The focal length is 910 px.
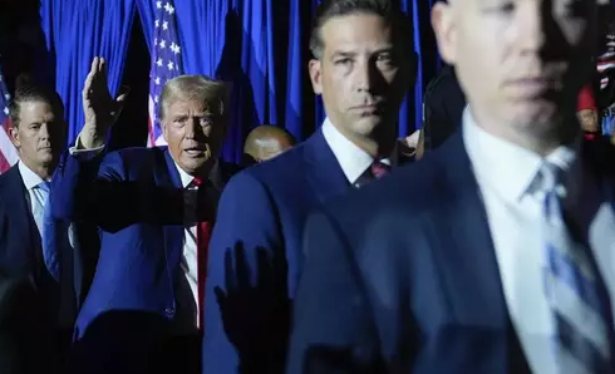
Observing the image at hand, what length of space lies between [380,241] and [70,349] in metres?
2.24

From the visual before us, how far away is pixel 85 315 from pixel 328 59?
1.54 meters

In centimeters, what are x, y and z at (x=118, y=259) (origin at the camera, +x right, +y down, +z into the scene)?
(-62, 24, 297)

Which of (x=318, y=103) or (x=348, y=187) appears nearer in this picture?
(x=348, y=187)

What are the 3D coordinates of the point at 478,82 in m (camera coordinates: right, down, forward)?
(0.22, -0.14, 1.20)

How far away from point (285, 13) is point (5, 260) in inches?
154

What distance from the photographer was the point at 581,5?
3.90ft

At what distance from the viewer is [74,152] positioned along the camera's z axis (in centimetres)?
278

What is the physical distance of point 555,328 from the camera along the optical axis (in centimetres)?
115

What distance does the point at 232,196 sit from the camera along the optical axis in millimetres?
1837

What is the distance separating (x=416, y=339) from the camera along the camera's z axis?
1.16 metres

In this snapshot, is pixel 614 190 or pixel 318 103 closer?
pixel 614 190

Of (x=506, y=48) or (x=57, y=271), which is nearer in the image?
(x=506, y=48)

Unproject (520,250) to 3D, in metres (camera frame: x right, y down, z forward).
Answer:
(0.28, 0.08, 1.20)

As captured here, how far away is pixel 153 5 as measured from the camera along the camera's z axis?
765 cm

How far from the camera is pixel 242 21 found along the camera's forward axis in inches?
272

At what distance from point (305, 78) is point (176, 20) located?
126 cm

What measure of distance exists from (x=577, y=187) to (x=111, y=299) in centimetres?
201

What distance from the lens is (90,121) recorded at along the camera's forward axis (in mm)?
2716

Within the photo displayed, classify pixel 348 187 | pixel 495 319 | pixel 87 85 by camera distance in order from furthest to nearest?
pixel 87 85
pixel 348 187
pixel 495 319

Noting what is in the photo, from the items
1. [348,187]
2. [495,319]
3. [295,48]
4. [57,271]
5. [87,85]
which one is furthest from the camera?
[295,48]

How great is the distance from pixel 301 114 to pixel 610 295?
5588 mm

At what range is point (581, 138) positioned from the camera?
4.15 feet
